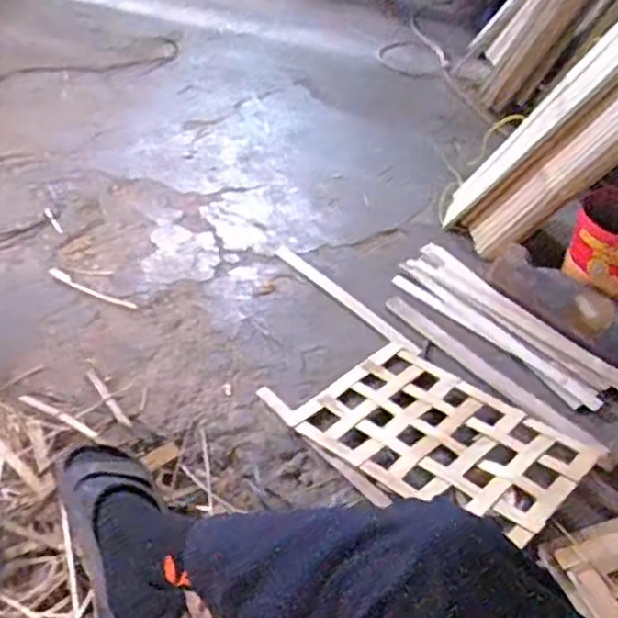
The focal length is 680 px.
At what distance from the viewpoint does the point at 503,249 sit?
106.8cm

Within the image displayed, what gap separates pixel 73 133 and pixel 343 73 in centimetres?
66.8

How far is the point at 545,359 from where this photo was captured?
0.975 m

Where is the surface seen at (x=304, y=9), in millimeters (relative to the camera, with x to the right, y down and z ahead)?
(-9, -915, 2168)

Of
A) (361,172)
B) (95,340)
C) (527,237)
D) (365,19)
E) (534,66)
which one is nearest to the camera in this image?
(95,340)

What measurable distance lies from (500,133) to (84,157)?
33.02 inches

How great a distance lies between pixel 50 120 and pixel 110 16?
0.609m

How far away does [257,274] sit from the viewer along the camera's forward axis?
1148 mm

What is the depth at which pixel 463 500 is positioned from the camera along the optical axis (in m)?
0.783

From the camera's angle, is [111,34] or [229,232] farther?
[111,34]

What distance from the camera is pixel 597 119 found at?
3.603 ft

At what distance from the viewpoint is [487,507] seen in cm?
77.4

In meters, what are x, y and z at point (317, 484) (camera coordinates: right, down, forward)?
(0.011, 0.220, 0.841)

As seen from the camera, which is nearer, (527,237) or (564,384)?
(564,384)

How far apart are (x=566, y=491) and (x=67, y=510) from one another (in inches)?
22.86

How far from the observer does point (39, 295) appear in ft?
3.656

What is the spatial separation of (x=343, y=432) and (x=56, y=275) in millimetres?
562

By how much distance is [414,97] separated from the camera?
1.666 metres

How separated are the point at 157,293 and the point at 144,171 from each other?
0.385 meters

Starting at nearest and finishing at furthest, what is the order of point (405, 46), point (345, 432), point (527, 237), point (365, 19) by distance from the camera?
point (345, 432) < point (527, 237) < point (405, 46) < point (365, 19)

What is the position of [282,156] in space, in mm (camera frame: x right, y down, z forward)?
(-54, -320, 1473)

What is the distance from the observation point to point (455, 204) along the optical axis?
1.278 metres

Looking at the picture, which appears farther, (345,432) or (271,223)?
(271,223)
